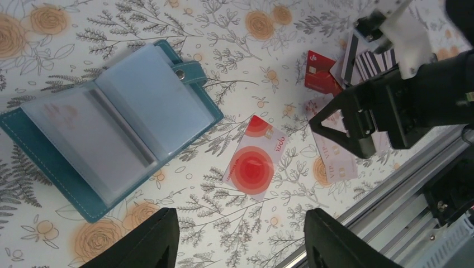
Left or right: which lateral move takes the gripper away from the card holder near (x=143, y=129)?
Right
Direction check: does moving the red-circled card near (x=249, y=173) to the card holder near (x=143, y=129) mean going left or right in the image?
Left
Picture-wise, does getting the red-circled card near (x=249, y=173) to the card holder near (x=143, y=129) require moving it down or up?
Up
